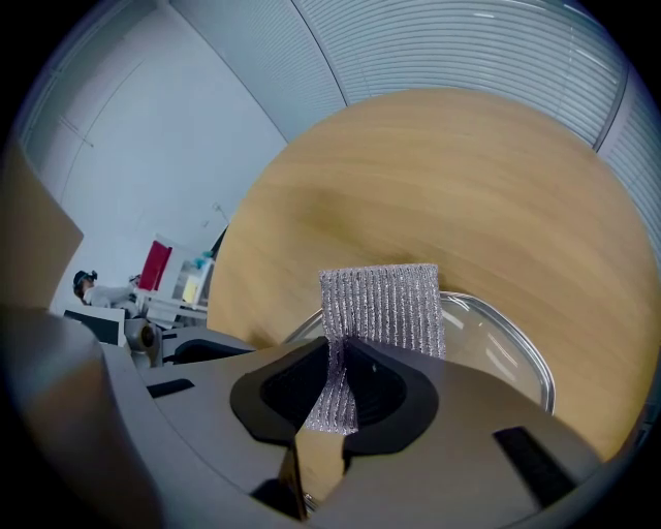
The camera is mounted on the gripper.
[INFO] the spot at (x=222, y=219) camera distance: 63.9 inches
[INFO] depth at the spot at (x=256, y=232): 10.6 inches
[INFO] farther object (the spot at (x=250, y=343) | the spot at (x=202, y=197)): the spot at (x=202, y=197)
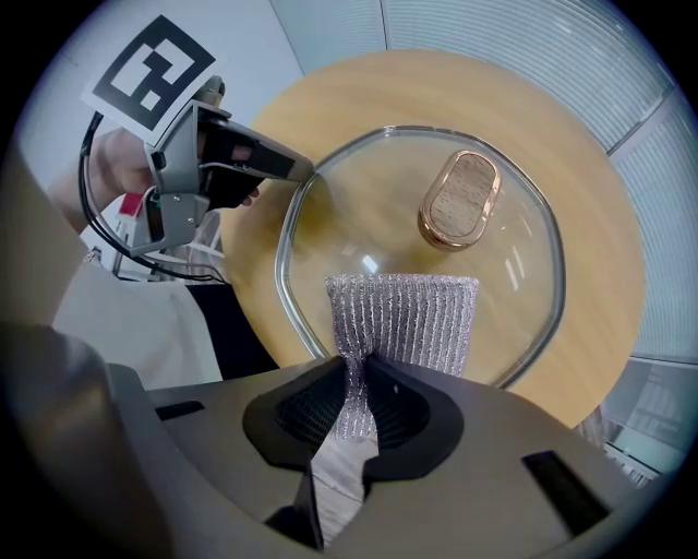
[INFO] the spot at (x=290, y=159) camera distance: 4.7 inches
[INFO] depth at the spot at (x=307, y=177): 6.0 inches
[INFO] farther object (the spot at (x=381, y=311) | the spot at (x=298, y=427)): the spot at (x=381, y=311)
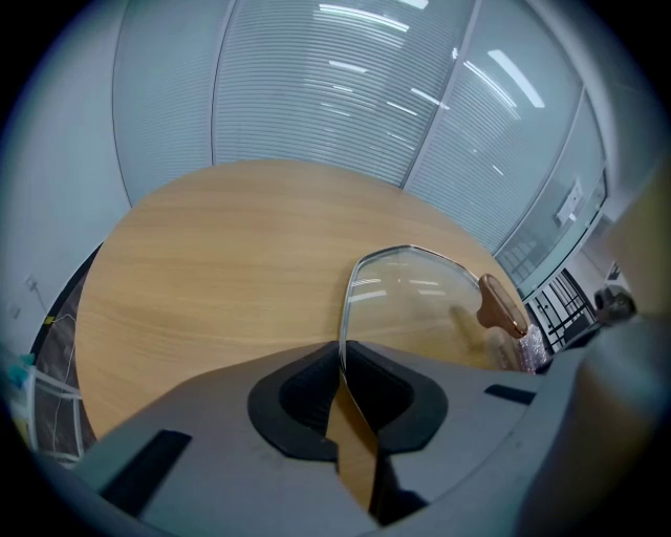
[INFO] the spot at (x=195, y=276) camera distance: 4.8 inches
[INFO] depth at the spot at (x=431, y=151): 23.6 inches
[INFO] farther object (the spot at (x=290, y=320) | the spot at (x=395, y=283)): the spot at (x=395, y=283)
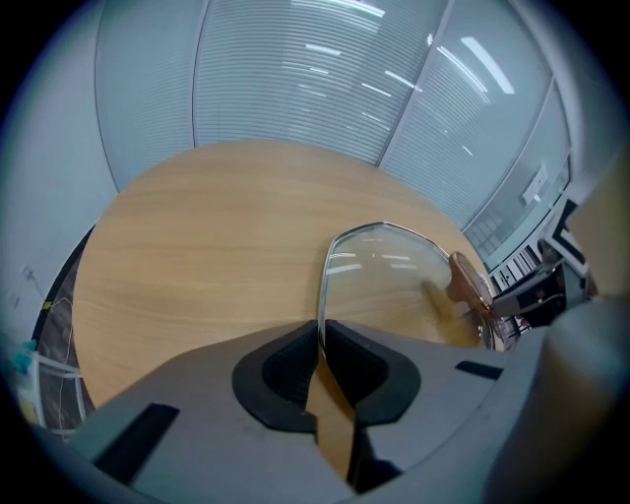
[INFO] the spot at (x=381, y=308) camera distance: 5.7 inches
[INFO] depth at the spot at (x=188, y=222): 5.9 inches
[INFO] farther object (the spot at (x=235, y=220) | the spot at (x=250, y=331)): the spot at (x=235, y=220)
